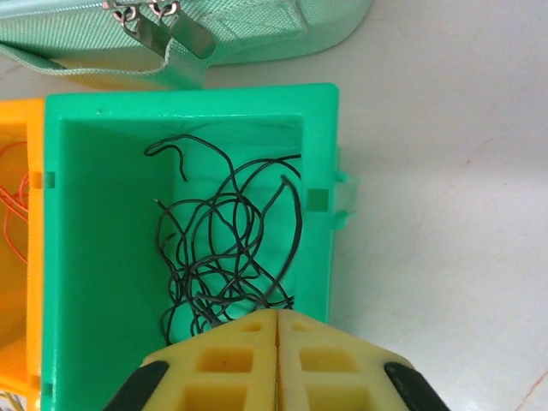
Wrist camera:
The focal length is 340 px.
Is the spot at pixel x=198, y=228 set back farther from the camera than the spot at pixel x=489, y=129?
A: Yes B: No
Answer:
A
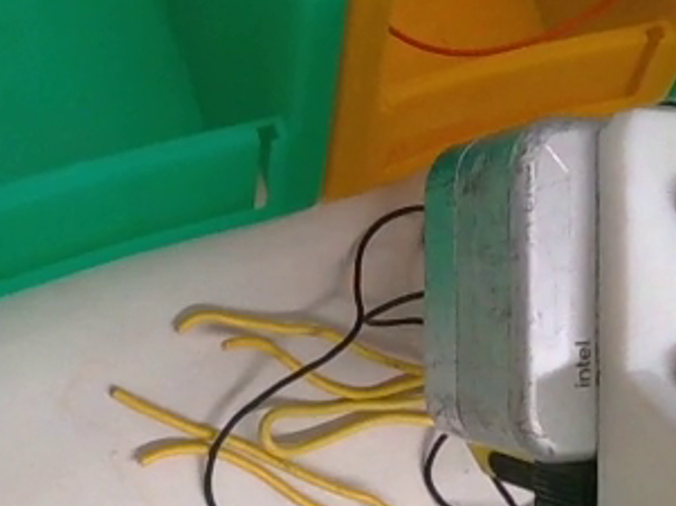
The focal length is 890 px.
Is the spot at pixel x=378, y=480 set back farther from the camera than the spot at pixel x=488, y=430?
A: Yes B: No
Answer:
A
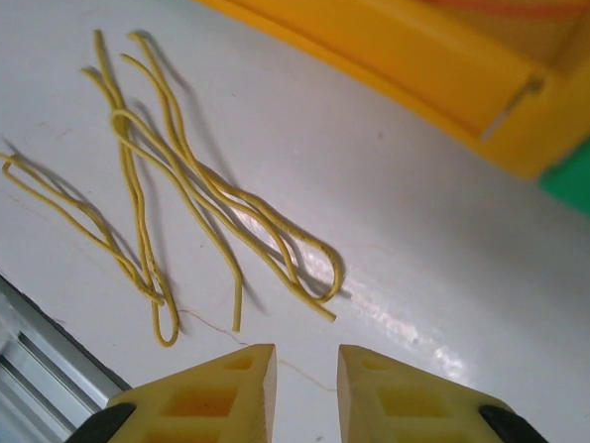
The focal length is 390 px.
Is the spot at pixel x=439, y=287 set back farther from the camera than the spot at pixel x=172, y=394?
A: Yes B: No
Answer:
A
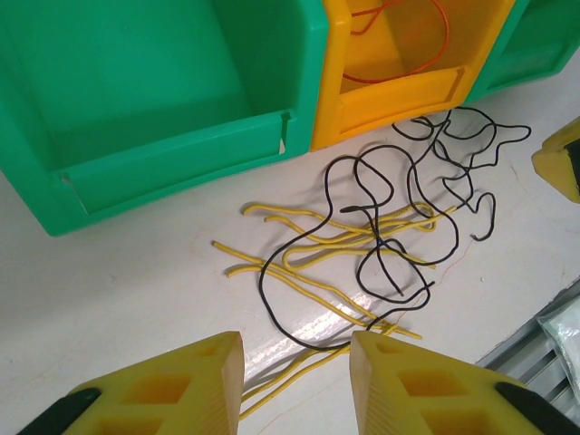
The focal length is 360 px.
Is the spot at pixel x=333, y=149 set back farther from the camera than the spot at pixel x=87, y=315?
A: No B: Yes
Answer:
B
